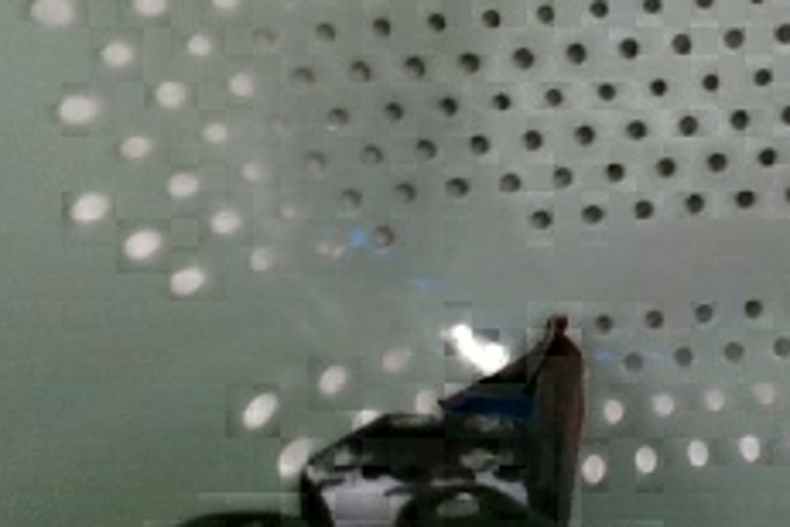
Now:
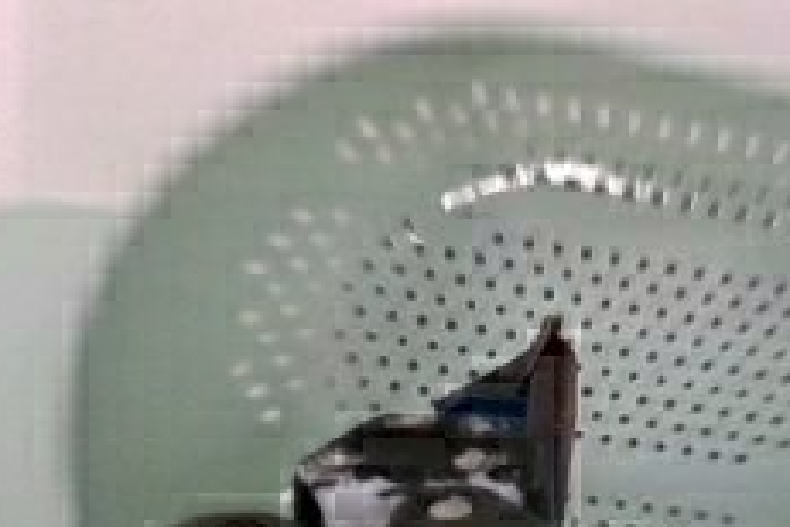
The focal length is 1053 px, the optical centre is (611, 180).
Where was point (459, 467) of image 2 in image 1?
on the gripper
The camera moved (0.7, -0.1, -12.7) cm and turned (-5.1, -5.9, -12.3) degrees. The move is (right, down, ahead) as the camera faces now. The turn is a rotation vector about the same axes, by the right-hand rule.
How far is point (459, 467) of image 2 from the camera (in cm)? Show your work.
In image 1: it moves with the camera, so can't triangulate
Depth ≈ 11.3 cm
